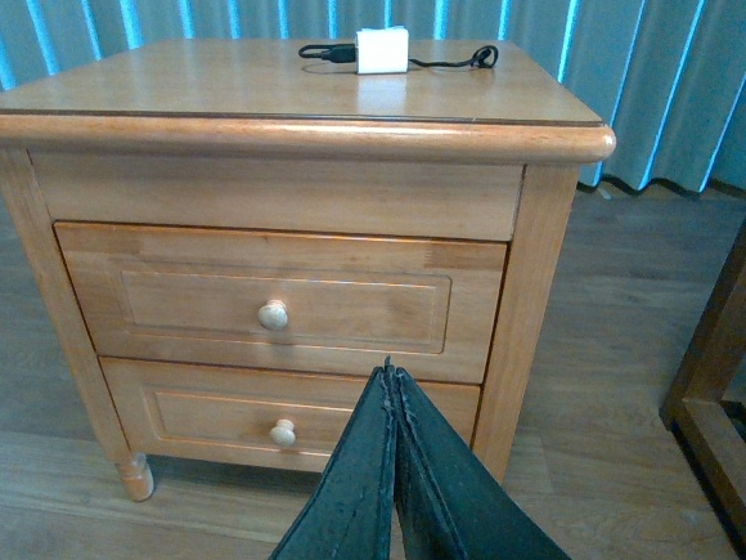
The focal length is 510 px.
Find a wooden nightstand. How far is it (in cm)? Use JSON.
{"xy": [250, 220], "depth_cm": 40.6}
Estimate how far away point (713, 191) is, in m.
1.447
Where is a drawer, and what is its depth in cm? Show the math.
Location: (172, 294)
Endpoints: (77, 293), (494, 313)
Span in the image = sqrt((494 - 77)^2 + (313 - 293)^2) = 417 px
Real span: about 37.0 cm
Depth = focal length * real span / span in the image = 510 * 37.0 / 417 = 45.3 cm
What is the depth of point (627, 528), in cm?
61.2
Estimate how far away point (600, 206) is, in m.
1.368
